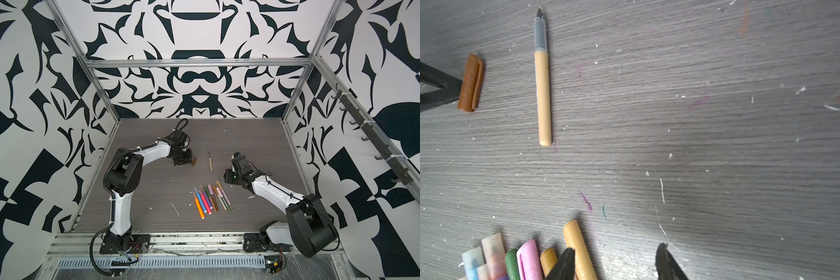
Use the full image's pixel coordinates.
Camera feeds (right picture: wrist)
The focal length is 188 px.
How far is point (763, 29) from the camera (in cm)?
12.4
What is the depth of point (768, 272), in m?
0.12
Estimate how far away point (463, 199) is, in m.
0.21
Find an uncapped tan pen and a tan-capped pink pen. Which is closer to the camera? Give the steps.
Uncapped tan pen: at (543, 96), depth ≈ 16.8 cm
Tan-capped pink pen: at (582, 265), depth ≈ 7.7 cm
Compare the depths: 7.7 < 16.8
Closer to the camera: tan-capped pink pen
